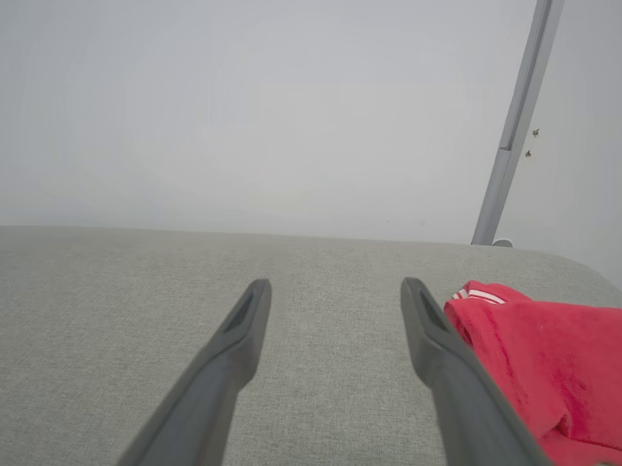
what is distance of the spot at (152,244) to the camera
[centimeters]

about 42.0 cm

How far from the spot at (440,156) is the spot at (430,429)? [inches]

about 17.5 in

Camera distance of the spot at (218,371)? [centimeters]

about 7.2 cm

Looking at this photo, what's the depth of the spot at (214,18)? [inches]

about 18.3 in

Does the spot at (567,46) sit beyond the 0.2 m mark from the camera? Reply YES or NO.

YES

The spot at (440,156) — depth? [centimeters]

about 53.9 cm

